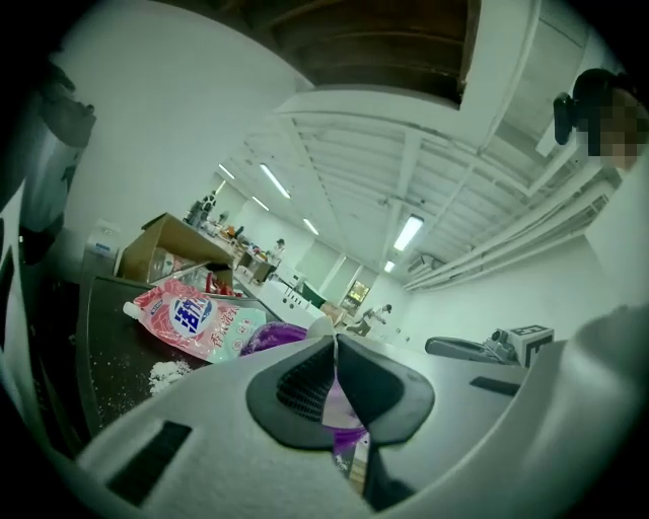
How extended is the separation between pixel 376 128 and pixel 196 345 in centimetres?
198.9

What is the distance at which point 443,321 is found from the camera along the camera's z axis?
230.7 centimetres

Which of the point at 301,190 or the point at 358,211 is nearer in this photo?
the point at 358,211

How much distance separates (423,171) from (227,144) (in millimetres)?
1928

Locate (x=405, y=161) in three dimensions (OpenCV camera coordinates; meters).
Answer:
(0.742, -0.972, 1.266)

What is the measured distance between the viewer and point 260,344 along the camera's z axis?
0.191 metres

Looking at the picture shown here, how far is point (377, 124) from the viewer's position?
3.295 ft

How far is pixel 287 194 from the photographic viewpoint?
363.0 centimetres

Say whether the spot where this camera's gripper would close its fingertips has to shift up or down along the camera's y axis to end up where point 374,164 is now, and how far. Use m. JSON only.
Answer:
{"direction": "up", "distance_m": 1.311}

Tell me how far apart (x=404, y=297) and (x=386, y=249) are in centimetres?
215.8

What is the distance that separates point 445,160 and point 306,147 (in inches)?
78.44

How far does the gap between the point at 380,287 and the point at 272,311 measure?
16.039ft

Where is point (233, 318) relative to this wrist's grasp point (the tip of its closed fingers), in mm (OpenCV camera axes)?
(-220, 77, 184)

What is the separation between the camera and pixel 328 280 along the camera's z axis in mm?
5376

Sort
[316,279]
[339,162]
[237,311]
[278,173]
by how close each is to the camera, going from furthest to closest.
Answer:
[316,279] → [278,173] → [339,162] → [237,311]

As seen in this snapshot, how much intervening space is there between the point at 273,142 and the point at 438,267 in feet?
13.543

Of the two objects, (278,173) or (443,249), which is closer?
(443,249)

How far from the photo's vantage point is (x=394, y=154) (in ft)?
4.752

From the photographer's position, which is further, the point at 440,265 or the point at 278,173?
the point at 278,173

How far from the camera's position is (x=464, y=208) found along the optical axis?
4.698 ft

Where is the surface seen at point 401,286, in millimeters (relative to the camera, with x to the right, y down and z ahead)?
(2434, 902, 4914)

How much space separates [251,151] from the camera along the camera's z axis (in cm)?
303.4

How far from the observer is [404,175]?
143.3 cm

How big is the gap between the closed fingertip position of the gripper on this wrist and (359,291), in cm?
523.6

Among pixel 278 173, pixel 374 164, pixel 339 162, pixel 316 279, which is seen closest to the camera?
pixel 374 164

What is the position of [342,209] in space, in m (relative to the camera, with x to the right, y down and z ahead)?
(0.304, -1.234, 3.597)

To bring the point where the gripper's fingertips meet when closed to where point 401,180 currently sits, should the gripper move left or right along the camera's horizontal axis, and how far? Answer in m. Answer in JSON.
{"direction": "right", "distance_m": 0.796}
